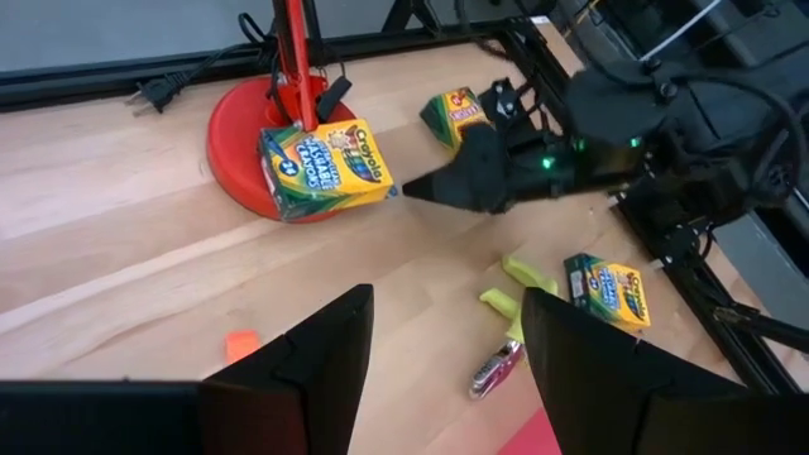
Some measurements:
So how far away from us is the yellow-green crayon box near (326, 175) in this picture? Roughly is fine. 34cm
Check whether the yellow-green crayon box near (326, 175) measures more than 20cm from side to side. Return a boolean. false
